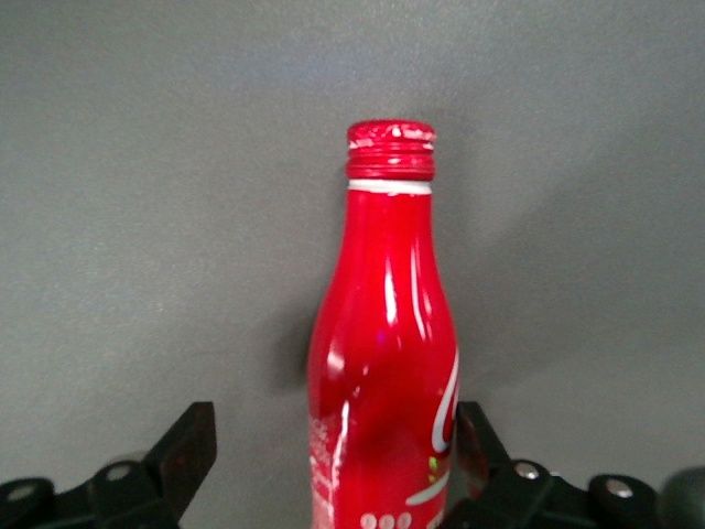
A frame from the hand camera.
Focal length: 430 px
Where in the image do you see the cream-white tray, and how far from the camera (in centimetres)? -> I can't see the cream-white tray here.
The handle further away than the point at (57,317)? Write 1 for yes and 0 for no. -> I can't spot any handle.
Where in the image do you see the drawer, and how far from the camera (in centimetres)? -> I can't find the drawer in this picture.
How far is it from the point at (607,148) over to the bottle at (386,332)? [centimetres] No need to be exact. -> 11cm
